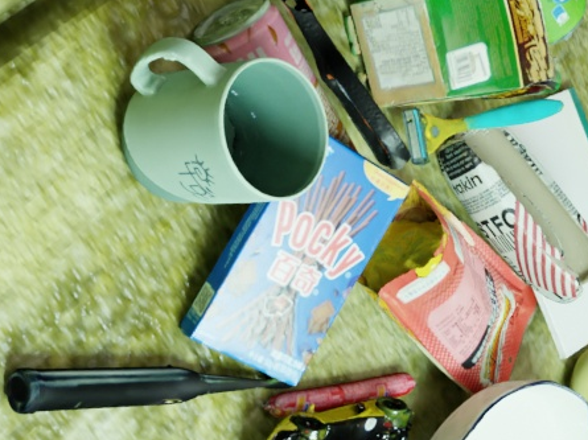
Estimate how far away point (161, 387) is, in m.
0.748
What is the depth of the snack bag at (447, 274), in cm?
95.4
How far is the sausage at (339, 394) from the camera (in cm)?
88.4
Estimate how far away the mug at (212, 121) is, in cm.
72.3
